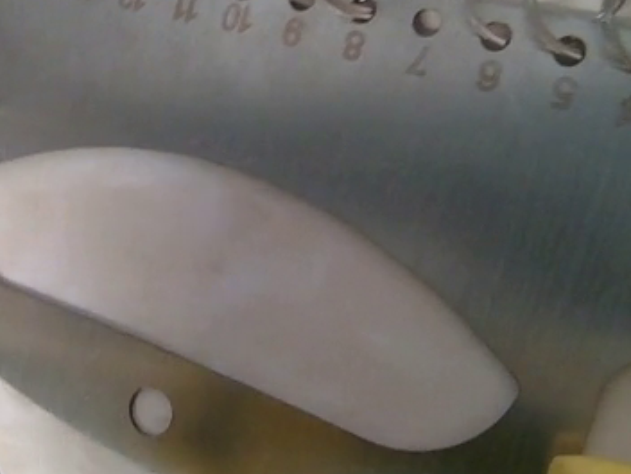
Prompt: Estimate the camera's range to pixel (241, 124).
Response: 0.113 meters

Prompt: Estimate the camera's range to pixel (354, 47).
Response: 0.108 meters

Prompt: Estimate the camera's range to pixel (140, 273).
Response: 0.117 meters

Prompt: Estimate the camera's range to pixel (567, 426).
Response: 0.096 meters

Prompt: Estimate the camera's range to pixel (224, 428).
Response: 0.110 meters

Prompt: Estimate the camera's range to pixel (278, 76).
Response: 0.111 meters

